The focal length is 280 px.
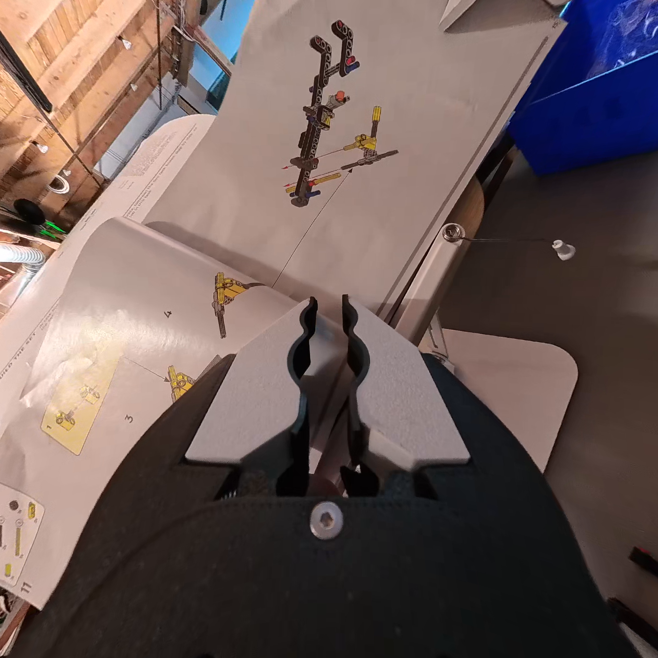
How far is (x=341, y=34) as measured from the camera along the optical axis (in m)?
0.194

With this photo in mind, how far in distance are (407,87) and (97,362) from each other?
265 millimetres

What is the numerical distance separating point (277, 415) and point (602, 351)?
28.7cm

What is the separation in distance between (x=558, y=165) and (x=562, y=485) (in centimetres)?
36.2

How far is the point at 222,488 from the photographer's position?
5.8cm

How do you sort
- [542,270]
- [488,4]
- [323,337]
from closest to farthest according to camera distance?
[323,337] < [488,4] < [542,270]

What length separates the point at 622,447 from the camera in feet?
0.639

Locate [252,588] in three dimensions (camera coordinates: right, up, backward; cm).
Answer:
(-1.2, -3.9, -4.2)

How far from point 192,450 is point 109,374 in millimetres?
128

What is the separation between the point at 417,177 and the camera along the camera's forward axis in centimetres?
18.4

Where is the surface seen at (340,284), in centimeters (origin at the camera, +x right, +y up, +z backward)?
(0.7, 2.7, -17.1)

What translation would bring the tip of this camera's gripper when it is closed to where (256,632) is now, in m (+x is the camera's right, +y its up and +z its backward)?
(-0.010, -0.057, 0.114)

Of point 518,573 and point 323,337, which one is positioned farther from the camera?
point 323,337

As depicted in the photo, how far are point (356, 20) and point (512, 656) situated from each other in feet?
0.999

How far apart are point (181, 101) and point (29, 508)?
445.0 centimetres

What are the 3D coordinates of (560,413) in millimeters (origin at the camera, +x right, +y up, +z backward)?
(189, -69, -226)

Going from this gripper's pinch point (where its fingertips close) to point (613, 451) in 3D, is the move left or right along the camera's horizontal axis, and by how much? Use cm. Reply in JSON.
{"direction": "right", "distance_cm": 20.2}

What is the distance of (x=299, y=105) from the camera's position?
19.9 centimetres

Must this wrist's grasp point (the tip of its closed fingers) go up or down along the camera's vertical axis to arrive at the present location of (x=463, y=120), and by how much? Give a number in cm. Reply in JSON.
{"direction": "up", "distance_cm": 12.2}

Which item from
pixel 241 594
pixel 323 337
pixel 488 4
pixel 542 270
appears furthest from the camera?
pixel 542 270

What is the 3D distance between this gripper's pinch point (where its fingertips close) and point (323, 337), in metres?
0.024

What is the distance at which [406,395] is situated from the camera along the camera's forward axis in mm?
79

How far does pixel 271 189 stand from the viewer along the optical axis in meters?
0.194

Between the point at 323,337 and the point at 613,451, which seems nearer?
the point at 323,337

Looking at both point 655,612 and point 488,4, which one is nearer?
point 655,612

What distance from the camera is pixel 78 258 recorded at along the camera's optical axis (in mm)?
176

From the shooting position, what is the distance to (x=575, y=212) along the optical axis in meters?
0.307
